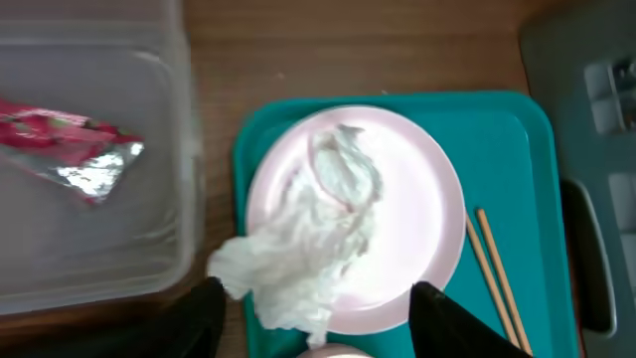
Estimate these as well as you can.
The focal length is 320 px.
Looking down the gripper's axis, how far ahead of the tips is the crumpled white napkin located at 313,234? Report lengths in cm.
roughly 14.7 centimeters

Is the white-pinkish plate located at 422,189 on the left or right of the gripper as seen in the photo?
right

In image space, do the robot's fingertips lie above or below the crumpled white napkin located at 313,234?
below

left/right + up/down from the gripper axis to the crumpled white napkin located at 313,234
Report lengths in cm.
left 0.4 centimeters / down 8.4 centimeters

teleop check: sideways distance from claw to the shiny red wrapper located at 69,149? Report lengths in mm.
left 178 millimeters

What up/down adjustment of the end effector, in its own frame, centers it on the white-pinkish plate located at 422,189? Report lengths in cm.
down 6.3 centimeters

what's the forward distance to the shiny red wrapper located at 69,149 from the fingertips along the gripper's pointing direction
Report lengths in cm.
roughly 14.3 centimeters

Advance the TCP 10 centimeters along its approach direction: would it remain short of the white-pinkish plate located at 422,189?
yep

